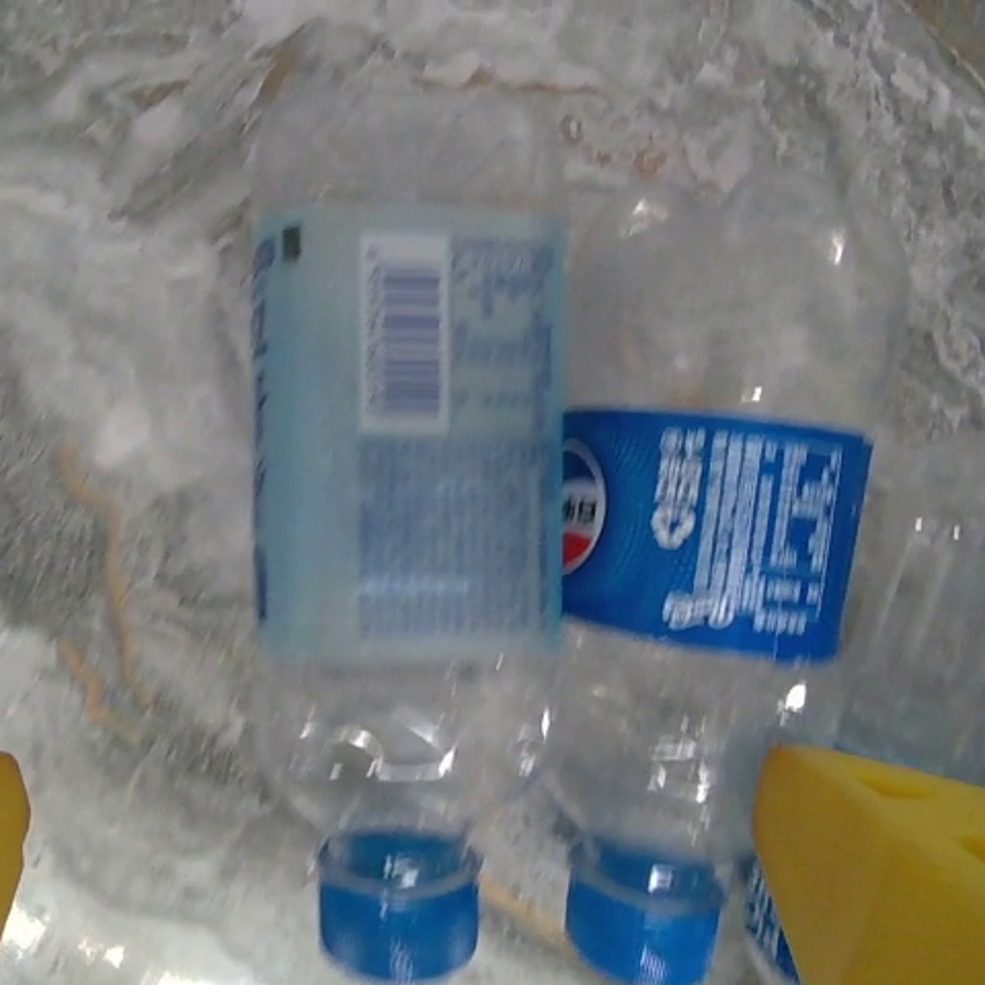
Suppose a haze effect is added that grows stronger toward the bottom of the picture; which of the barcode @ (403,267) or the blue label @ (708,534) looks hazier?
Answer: the blue label
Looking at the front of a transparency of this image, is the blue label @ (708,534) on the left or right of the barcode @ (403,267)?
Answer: right
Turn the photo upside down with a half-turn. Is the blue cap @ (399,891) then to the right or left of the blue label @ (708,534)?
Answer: right
